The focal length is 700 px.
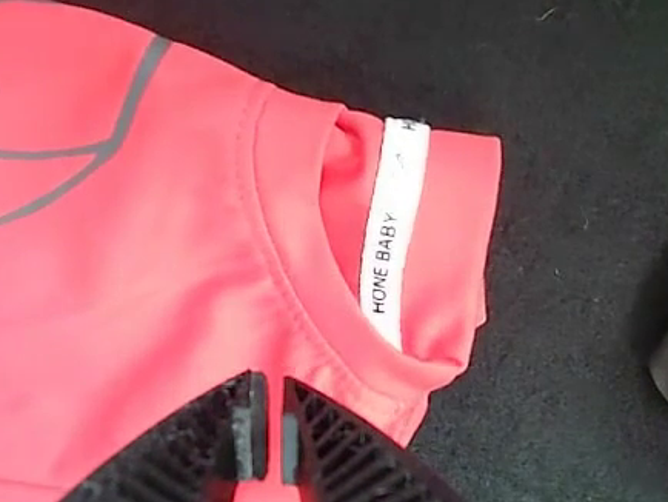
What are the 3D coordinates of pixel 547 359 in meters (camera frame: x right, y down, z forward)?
(0.061, 0.032, 0.206)

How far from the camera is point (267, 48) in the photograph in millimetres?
186

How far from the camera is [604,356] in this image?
20.7 cm

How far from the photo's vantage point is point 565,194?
0.647 ft

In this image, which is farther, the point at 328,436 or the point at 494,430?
the point at 494,430

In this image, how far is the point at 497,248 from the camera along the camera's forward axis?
0.20m

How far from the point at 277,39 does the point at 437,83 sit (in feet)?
0.14

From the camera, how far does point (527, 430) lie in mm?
210

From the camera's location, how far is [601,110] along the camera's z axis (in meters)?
0.19

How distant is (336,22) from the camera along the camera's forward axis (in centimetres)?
18.6

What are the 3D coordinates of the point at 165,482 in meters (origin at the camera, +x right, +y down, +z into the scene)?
(-0.024, 0.033, 0.097)

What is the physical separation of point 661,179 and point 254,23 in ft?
0.38

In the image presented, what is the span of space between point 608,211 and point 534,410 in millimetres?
61

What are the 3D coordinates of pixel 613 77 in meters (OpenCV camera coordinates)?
(0.073, -0.045, 0.191)

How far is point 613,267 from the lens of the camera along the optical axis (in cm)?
20.2

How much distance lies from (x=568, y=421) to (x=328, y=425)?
11.9cm

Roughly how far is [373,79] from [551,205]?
0.06 metres

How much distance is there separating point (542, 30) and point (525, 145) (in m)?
0.03

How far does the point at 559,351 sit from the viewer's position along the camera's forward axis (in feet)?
0.68

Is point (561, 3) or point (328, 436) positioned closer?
point (328, 436)

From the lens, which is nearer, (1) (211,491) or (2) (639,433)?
(1) (211,491)
